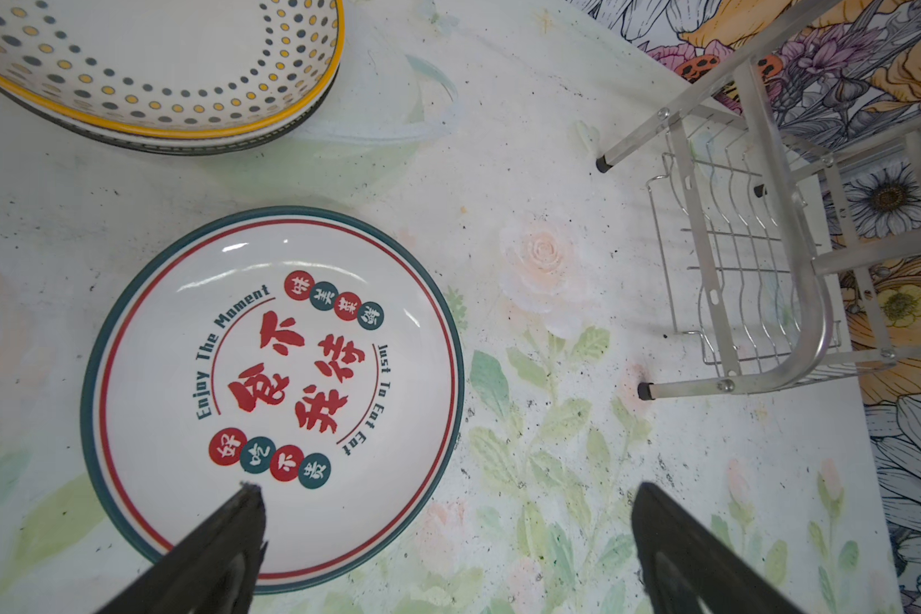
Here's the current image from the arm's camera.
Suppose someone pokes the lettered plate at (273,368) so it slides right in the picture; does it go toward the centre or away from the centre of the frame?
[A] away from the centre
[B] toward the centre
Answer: [B]
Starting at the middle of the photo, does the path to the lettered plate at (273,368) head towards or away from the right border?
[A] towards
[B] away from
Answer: [B]
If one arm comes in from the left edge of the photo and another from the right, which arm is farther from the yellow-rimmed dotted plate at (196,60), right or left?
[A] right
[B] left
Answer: [A]
